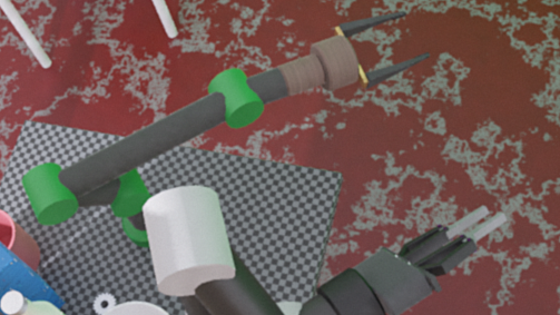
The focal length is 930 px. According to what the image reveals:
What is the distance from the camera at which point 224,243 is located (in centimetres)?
90.3

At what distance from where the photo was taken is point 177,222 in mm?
892

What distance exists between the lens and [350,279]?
1004 mm

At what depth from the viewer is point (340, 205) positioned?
2336 mm

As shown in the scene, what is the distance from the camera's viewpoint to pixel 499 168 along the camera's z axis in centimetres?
232.3

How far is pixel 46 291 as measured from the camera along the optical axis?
4.386ft

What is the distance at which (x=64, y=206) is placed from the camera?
1.206 meters

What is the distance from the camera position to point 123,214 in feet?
4.270

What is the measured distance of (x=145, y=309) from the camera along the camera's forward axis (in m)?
1.343
